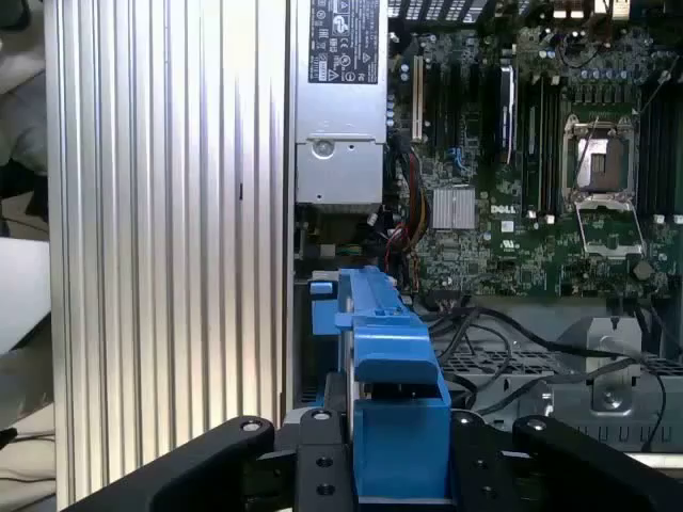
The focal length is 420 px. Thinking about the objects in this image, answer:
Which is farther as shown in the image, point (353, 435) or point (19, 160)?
point (19, 160)

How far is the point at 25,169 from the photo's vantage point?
0.72 meters

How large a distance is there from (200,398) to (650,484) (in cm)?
45.8

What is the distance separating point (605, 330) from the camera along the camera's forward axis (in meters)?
0.37

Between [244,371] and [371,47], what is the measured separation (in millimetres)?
349

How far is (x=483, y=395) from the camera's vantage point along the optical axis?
37.6 centimetres

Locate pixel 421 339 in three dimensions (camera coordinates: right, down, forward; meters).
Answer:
(0.020, 0.019, 0.103)

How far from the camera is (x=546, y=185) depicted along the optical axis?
433 mm

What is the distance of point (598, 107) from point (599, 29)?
7.8 cm

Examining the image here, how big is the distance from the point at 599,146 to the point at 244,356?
443 millimetres

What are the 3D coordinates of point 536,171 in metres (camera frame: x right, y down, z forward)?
(0.198, -0.092, 0.426)

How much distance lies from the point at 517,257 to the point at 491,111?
154 millimetres

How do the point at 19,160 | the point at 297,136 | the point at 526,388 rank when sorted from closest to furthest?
the point at 297,136 < the point at 526,388 < the point at 19,160

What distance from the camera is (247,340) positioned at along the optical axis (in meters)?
0.47

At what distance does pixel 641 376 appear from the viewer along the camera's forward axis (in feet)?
1.23

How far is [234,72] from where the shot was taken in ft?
1.52

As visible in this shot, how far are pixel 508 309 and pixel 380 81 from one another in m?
0.29

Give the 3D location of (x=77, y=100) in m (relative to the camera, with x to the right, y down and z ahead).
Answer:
(-0.290, -0.177, 0.461)

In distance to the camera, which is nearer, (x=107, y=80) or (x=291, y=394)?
(x=291, y=394)

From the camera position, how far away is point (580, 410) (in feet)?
1.23

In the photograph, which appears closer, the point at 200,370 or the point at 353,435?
the point at 353,435

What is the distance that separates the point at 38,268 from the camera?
0.55 m

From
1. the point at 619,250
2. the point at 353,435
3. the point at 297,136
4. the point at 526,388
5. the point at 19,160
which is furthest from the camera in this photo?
the point at 19,160
